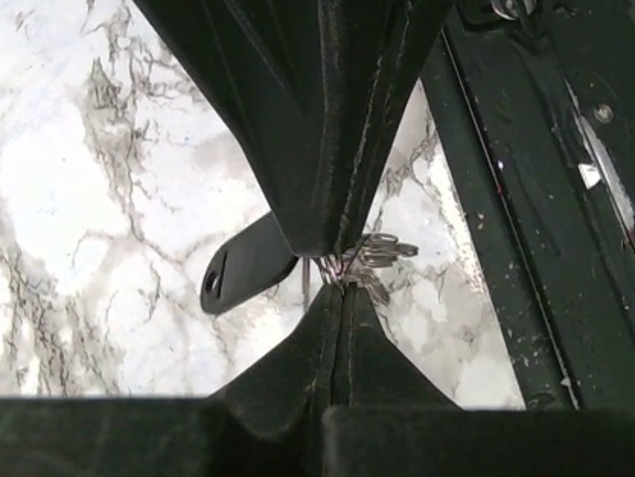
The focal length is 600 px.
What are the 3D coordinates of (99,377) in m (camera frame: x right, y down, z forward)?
(-0.124, 0.079, 0.354)

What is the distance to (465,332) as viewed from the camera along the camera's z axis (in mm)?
337

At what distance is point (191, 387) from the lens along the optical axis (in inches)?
13.62

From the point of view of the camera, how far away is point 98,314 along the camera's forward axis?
364 mm

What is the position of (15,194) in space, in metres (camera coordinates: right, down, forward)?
(-0.190, -0.028, 0.393)

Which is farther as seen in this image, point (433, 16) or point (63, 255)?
point (63, 255)

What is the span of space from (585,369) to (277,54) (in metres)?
0.296

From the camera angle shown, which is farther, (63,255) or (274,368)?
(63,255)

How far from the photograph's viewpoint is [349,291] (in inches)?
5.64

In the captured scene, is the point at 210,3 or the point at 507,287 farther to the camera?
the point at 507,287

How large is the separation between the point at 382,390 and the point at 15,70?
0.419 m

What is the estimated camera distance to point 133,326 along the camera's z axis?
0.360 metres

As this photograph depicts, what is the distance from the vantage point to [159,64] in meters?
0.409

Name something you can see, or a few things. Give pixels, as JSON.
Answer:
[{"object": "slim black key", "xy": [244, 276]}]

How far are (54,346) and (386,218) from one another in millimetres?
209

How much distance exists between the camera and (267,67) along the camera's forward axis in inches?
4.36

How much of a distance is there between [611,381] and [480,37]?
0.767 feet

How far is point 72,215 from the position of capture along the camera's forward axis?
384mm
